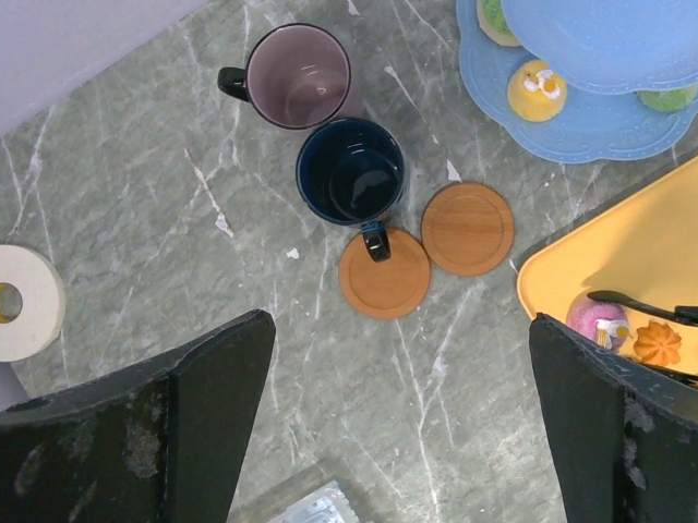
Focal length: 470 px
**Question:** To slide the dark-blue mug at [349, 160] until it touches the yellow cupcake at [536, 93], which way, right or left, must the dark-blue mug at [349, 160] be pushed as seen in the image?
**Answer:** Right

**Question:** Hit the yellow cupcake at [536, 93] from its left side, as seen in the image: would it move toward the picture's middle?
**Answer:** No

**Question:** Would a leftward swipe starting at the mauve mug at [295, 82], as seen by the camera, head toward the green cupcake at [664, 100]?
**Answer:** No

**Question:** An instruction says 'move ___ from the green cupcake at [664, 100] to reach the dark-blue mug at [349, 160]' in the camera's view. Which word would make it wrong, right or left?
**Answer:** Right

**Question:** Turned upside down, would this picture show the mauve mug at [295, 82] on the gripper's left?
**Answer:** No

